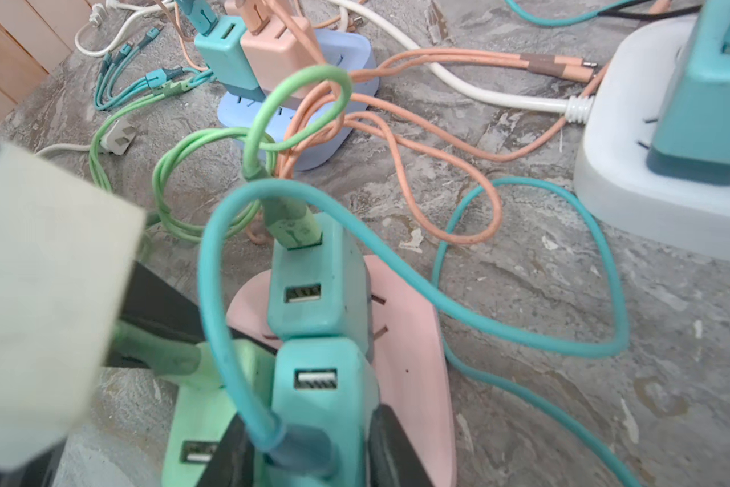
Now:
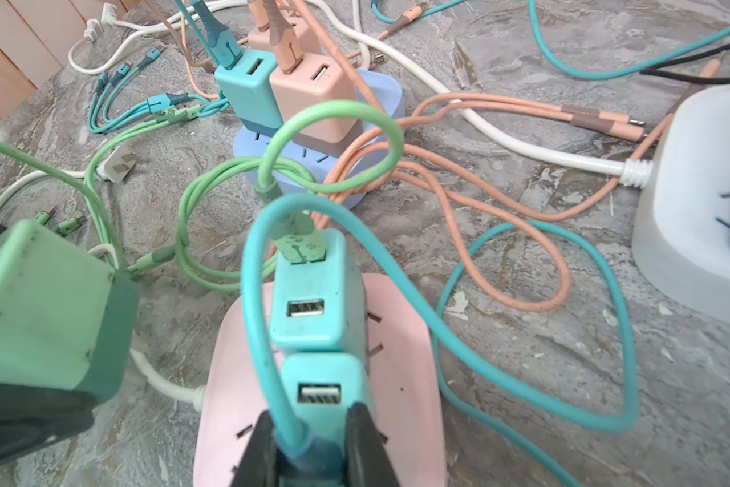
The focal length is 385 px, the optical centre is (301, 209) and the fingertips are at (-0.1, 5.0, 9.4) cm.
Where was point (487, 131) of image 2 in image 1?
[451, 82]
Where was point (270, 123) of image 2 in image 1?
[245, 84]
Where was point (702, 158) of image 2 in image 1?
[633, 89]
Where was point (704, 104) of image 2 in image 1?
[642, 38]
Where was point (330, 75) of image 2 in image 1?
[291, 32]
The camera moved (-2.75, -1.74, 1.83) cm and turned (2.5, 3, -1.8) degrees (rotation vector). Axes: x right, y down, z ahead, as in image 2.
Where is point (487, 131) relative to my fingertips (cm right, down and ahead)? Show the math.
Same point in image 1: (451, 82)
Lens distortion: small
Corrected for the turn = (451, 82) rotated by (-2.5, -3, 1.8) degrees = (430, 107)
Parallax in x = 430 - 487 = -57 px
Pixels from centre = 430 - 301 = 129 px
Depth = (focal length × move right - pixels from centre × move ahead) / parallax = (385 × (-2.75) - 129 × 1.83) / (-57) = (-1058.75 - 236.07) / (-57) = -1294.82 / (-57) = 22.7 cm
Right of the camera ≈ 11.1 cm
Down from the camera ≈ -4.4 cm
From the fingertips = (right, down, depth) - fingertips = (11.1, -4.4, 22.7) - (-0.1, 5.0, 9.4) = (11.2, -9.4, 13.3) cm
Between the fingers? no
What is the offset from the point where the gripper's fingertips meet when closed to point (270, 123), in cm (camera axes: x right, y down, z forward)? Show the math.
Same point in image 1: (245, 84)
Lens distortion: small
Corrected for the turn = (245, 84) rotated by (-2.5, -3, 1.8) degrees = (229, 99)
Parallax in x = 229 - 270 = -41 px
Pixels from centre = 229 - 301 = -72 px
Depth = (focal length × move right - pixels from centre × move ahead) / parallax = (385 × (-2.75) - (-72) × 1.83) / (-41) = (-1058.75 - (-131.76)) / (-41) = -926.99 / (-41) = 22.6 cm
Right of the camera ≈ -1.8 cm
Down from the camera ≈ -4.8 cm
From the fingertips = (right, down, depth) - fingertips = (-1.8, -4.8, 22.6) - (-0.1, 5.0, 9.4) = (-1.7, -9.8, 13.2) cm
Between the fingers? no
